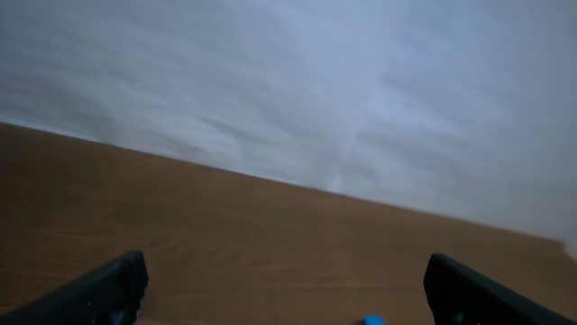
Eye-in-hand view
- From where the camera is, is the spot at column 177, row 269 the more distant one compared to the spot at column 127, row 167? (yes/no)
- No.
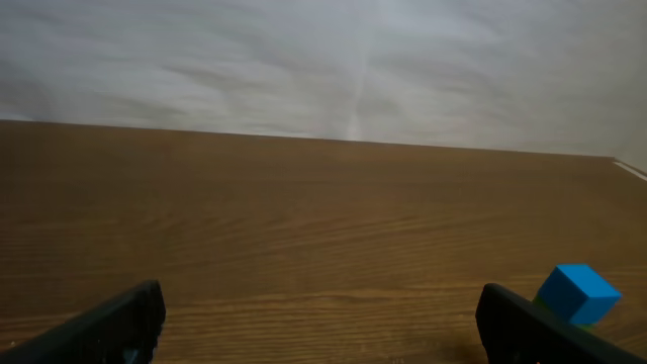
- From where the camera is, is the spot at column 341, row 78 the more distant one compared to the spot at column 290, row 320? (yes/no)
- Yes.
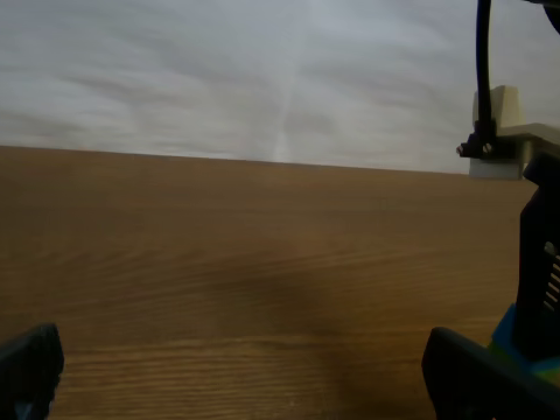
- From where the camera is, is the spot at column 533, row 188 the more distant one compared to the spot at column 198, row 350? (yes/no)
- Yes.
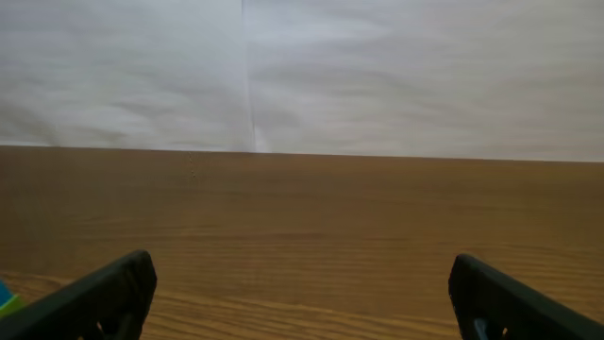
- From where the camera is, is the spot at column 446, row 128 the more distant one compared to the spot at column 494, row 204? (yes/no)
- Yes.
